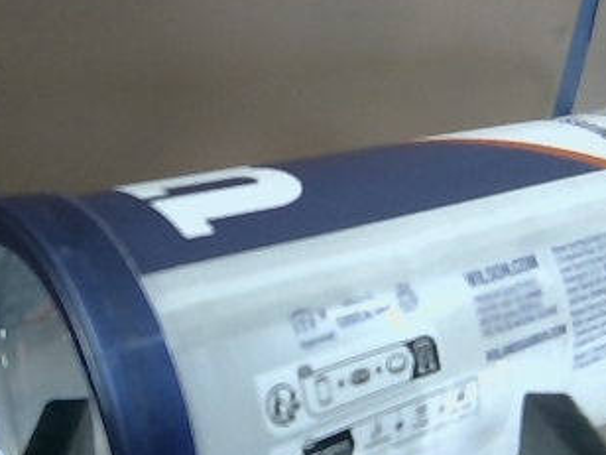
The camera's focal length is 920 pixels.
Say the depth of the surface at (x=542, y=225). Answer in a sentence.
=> From the viewpoint of this photo, the surface at (x=542, y=225) is 17.8 centimetres away.
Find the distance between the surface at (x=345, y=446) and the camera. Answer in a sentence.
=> The surface at (x=345, y=446) lies at roughly 13.9 centimetres from the camera.
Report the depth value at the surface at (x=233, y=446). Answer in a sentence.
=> In this image, the depth of the surface at (x=233, y=446) is roughly 12.6 centimetres.
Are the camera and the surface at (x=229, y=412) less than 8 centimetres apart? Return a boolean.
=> False
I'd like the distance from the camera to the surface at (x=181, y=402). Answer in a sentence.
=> Seen from the camera, the surface at (x=181, y=402) lies at a depth of 12.2 centimetres.
